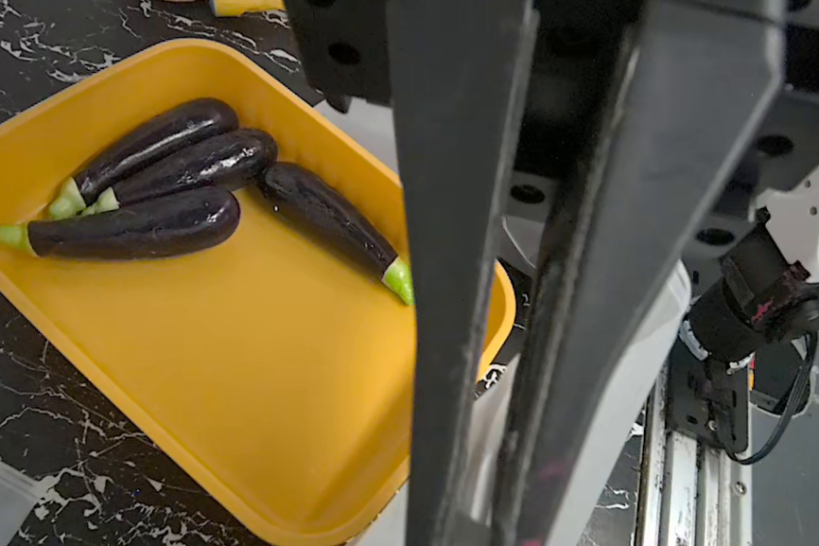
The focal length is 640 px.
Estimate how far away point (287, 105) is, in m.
0.509
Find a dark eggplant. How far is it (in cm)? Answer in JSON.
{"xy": [193, 121], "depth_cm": 51.4}
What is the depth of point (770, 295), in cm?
46.1
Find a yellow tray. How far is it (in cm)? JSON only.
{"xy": [250, 350], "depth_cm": 46.6}
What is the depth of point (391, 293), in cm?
51.9
